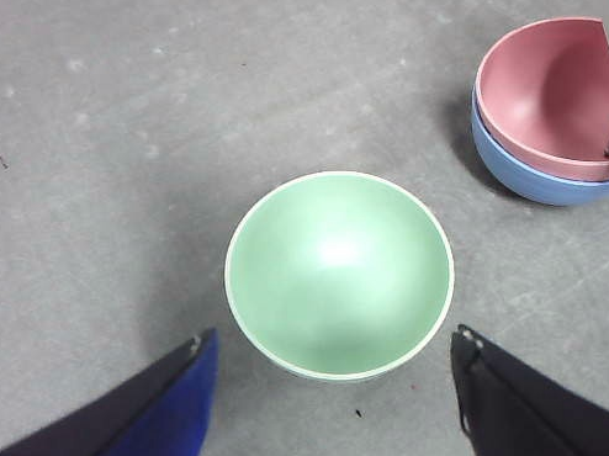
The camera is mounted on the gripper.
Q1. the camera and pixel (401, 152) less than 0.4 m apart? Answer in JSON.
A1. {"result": false}

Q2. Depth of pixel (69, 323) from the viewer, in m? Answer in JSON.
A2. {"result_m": 0.441}

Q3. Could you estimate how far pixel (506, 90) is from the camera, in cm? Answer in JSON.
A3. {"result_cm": 47.7}

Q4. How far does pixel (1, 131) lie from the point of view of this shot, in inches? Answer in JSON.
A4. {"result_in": 21.4}

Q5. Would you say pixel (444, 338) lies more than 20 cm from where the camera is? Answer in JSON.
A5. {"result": true}

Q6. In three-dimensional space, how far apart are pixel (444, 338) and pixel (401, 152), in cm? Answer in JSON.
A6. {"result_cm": 17.7}

